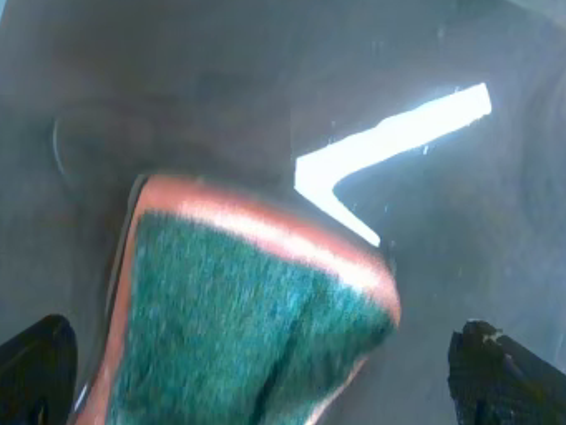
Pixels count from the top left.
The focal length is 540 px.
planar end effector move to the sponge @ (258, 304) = left: 0.000 m / up: 0.008 m
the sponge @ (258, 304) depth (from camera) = 0.093 m
